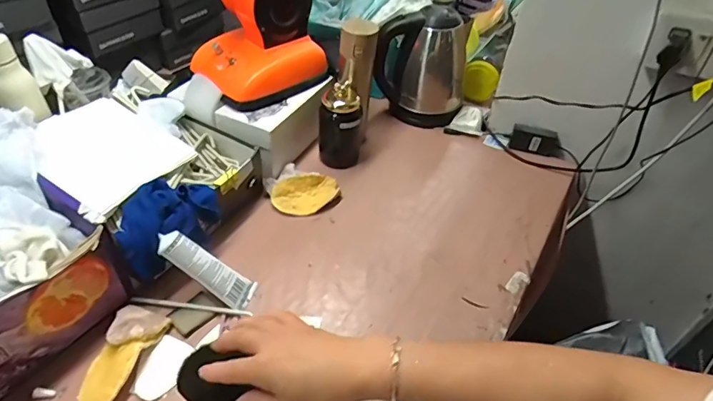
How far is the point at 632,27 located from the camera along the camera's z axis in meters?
0.600

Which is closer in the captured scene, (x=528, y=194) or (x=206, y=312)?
(x=206, y=312)

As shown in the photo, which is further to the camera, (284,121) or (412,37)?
(412,37)

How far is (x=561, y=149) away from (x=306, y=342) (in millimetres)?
725

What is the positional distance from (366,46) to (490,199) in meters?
0.344

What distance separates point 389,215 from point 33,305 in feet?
1.689

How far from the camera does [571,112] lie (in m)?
0.843

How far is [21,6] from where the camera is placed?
2.609ft

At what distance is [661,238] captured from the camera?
95.6cm

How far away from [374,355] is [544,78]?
0.637m

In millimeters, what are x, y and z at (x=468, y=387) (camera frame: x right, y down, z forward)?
(88, 148, 364)

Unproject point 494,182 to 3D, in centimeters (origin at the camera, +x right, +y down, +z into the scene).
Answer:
(25.6, -3.4, 86.1)

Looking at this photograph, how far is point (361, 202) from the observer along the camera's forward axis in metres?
0.817

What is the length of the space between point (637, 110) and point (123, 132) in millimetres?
867

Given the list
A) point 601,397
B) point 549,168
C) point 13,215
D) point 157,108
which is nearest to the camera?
point 601,397

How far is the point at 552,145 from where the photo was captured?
0.915m

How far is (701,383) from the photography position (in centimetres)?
31.0

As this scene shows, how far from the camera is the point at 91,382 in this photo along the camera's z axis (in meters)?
0.547

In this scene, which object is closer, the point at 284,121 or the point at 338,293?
the point at 338,293

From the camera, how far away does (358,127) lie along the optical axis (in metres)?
0.834

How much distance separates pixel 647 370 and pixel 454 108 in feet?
2.329

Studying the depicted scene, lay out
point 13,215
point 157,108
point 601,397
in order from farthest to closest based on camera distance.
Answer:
point 157,108
point 13,215
point 601,397

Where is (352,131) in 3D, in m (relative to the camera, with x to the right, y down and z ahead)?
(-0.007, -0.124, 0.833)
